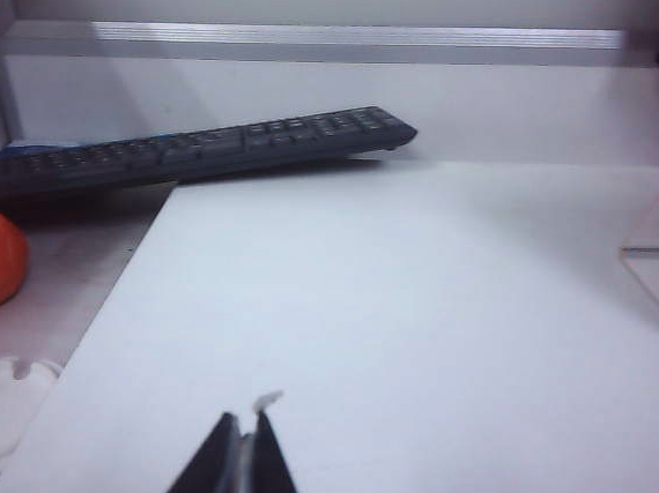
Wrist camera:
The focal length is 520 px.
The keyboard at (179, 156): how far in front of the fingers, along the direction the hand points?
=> About 35 cm
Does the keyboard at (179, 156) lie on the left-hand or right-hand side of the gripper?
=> Left
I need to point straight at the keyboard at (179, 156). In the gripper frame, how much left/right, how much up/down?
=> 10 cm to the left, 9 cm down
